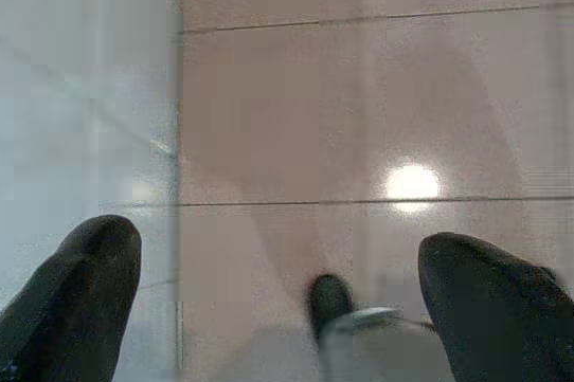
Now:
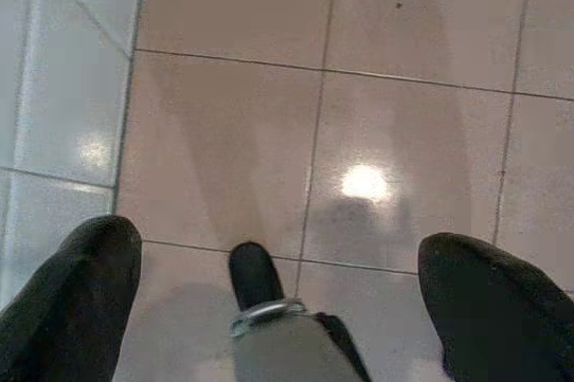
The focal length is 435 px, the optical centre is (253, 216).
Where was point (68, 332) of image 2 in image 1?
on the gripper
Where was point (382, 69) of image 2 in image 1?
[397, 6]
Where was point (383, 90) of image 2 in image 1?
[401, 25]
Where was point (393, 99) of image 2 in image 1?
[412, 32]
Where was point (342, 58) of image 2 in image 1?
[356, 4]
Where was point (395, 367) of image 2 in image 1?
hidden
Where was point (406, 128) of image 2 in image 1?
[430, 56]
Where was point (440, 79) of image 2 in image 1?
[455, 5]
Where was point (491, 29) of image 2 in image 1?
out of view
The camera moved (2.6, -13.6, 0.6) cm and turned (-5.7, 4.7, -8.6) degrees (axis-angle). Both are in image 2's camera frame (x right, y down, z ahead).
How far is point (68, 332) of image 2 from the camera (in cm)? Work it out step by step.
In image 1: it moves with the camera, so can't triangulate
Depth ~ 6.3 cm
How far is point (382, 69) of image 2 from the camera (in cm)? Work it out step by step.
In image 1: (397, 6)
Lens distortion: small
Corrected for the turn = (397, 6) rotated by (5.7, -4.7, 8.6) degrees = (398, -21)
Parallax in y = -21 - 69 = -90 px
Pixels from centre = -21 - 216 = -237 px
Depth = (focal length * move down - pixels from centre * move ahead) / parallax = (435 * (-13.6) - (-237) * 0.6) / (-90) = (-5916 - (-142.2)) / (-90) = -5773.8 / (-90) = 64.2 cm
